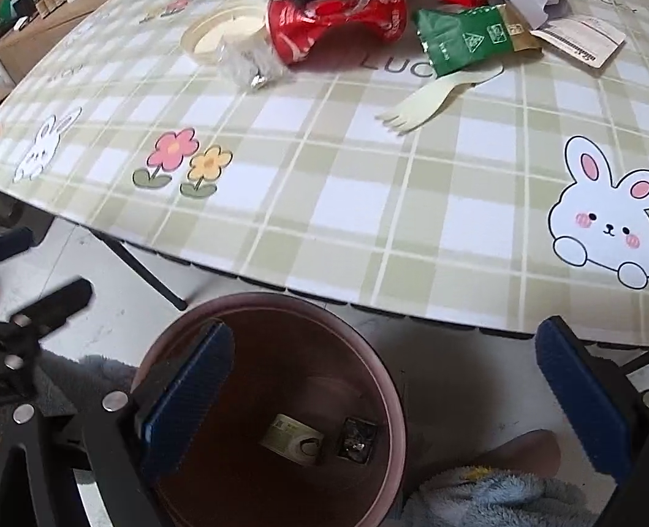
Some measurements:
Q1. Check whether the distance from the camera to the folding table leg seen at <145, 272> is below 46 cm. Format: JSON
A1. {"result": false}

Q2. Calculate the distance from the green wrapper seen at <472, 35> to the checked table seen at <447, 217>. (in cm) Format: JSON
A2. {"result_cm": 14}

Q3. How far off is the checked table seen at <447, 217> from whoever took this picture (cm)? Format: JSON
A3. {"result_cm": 18}

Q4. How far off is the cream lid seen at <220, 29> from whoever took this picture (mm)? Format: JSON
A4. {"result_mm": 314}

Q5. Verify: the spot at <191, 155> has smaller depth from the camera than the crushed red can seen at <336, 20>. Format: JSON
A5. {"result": false}

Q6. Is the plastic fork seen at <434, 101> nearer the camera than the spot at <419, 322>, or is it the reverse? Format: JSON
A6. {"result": "spot at <419, 322>"}

